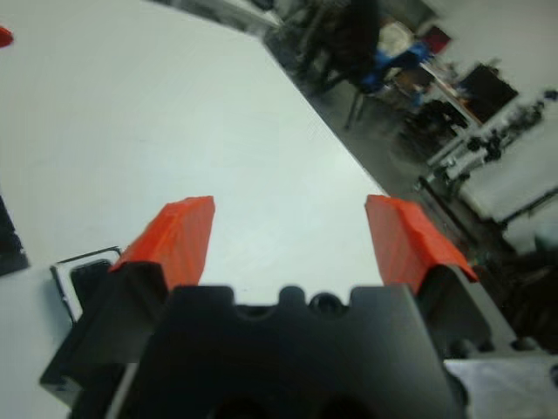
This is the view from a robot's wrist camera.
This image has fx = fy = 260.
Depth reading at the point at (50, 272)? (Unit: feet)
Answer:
I'd estimate 0.7 ft.
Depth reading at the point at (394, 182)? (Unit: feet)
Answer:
I'd estimate 8.2 ft.
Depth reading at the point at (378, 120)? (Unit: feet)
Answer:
I'd estimate 11.0 ft.
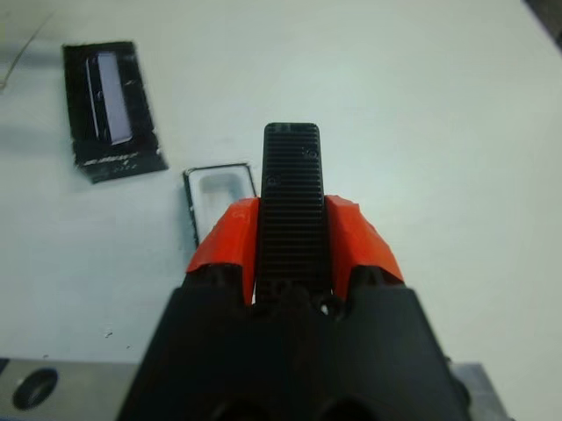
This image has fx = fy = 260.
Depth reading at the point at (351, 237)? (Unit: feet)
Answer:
I'd estimate 0.3 ft.
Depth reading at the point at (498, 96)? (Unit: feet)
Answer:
I'd estimate 1.1 ft.
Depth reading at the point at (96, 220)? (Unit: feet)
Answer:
I'd estimate 0.6 ft.
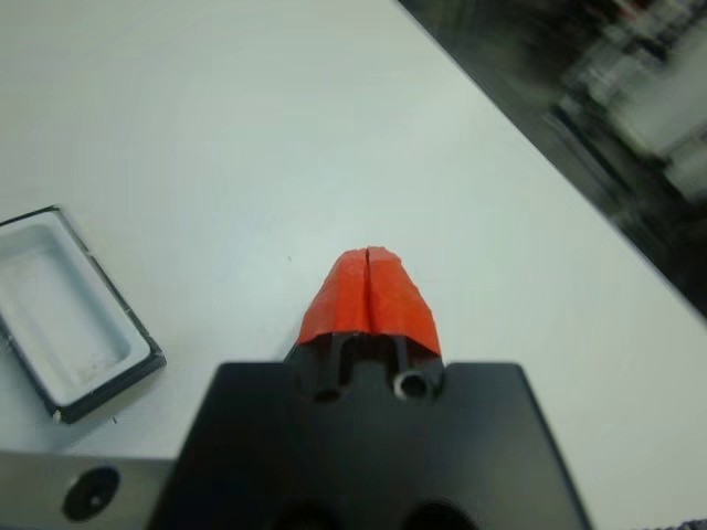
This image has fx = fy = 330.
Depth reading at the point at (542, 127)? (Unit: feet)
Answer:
I'd estimate 7.5 ft.
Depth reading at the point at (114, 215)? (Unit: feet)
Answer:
I'd estimate 0.7 ft.
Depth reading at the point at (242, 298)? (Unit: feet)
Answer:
I'd estimate 0.7 ft.
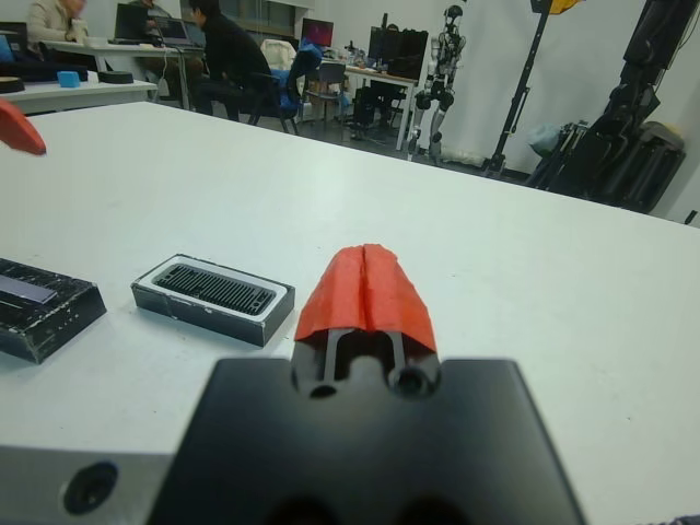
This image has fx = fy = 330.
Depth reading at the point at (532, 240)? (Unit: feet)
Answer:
I'd estimate 1.4 ft.
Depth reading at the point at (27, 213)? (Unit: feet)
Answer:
I'd estimate 1.1 ft.
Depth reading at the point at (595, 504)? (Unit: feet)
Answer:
I'd estimate 0.6 ft.
